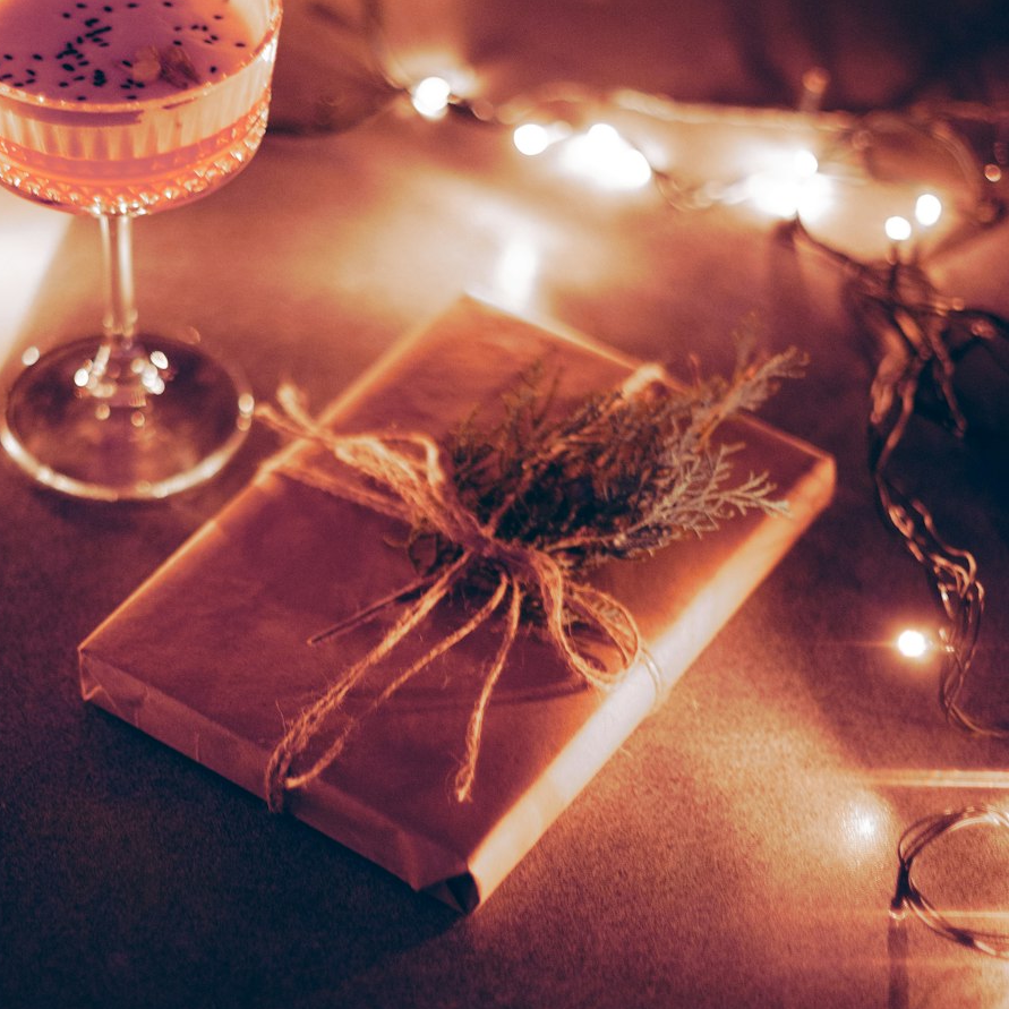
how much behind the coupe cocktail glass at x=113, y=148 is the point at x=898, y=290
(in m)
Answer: 0.127 m
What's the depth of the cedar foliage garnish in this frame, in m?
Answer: 0.635 m
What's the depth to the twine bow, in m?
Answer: 0.626 m
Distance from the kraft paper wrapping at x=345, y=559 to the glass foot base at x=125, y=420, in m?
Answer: 0.106 m
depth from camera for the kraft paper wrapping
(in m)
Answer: 0.640 m
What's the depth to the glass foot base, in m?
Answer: 0.711 m
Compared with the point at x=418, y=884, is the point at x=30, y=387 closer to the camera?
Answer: no
